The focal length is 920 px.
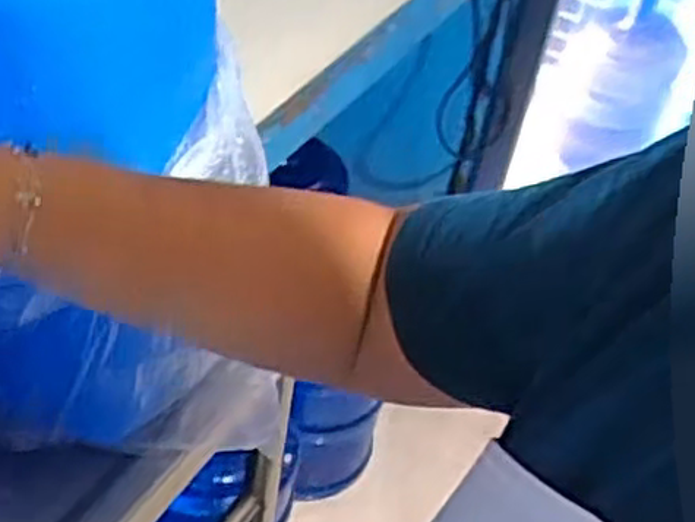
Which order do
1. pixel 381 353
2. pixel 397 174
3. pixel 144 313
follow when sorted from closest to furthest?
pixel 144 313 < pixel 381 353 < pixel 397 174

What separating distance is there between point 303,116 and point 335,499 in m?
0.779

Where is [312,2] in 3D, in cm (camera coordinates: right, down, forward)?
(-5.0, -34.2, 126.7)

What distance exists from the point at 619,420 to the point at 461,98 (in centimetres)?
137.5

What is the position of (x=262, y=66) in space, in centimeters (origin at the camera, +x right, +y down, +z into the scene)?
(-12.0, -26.8, 130.3)

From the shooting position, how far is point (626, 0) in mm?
2414

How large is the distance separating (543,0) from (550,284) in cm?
132.3

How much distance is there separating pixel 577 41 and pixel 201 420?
6.387ft

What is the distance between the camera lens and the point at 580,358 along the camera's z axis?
30.2 cm

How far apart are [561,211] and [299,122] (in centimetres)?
75.9

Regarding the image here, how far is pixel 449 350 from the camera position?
0.373 m

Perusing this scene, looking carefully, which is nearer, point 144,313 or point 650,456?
point 650,456

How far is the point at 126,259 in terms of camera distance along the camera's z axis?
1.106ft

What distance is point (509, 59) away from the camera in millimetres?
1611

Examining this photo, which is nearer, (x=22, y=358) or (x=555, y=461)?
(x=555, y=461)

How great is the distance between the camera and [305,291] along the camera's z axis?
1.278 ft

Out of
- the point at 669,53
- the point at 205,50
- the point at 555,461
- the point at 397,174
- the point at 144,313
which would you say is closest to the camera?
the point at 555,461

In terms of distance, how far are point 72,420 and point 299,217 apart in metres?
0.276

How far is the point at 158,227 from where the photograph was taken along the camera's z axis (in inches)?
13.63

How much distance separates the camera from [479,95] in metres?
1.631

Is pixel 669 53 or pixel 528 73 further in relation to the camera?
pixel 669 53

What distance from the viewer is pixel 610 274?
0.996 ft

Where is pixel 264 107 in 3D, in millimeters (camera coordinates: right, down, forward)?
(-125, -224, 1372)
